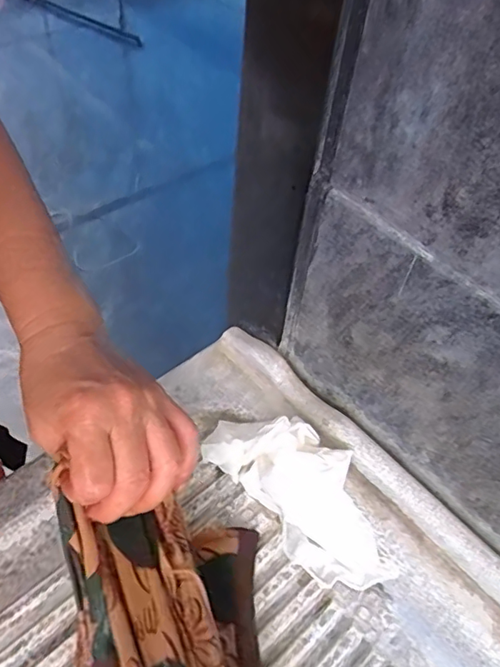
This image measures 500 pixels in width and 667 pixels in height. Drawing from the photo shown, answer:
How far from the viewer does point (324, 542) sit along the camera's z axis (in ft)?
1.227

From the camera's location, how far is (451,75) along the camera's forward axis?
213 millimetres

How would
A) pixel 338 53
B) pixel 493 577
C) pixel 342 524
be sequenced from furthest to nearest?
pixel 342 524 → pixel 493 577 → pixel 338 53

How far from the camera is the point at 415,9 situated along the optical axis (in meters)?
0.209

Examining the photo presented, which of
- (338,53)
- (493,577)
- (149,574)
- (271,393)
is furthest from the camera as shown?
(271,393)

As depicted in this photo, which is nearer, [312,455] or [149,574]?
[149,574]

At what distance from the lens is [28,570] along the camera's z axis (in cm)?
34.1

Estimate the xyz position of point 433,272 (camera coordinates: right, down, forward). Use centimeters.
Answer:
(9.5, -3.2, 27.3)

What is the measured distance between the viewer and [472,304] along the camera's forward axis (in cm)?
26.5

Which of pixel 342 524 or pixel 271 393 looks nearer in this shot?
pixel 342 524

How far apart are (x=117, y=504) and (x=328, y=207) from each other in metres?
0.204

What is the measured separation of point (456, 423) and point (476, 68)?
19.8 centimetres

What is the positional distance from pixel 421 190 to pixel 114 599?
26.1 centimetres

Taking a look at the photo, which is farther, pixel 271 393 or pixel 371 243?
pixel 271 393

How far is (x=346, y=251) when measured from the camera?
31.5 cm

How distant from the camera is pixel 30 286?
318 millimetres

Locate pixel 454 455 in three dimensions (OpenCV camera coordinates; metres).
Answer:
(0.130, 0.078, 0.335)

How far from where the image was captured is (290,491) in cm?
36.5

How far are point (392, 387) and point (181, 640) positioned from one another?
19.4 cm

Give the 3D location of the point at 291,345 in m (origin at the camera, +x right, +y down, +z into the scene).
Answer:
(0.033, 0.009, 0.421)

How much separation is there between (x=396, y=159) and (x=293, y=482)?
219 mm

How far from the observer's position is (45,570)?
1.121ft

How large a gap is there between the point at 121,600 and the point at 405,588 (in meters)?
0.192
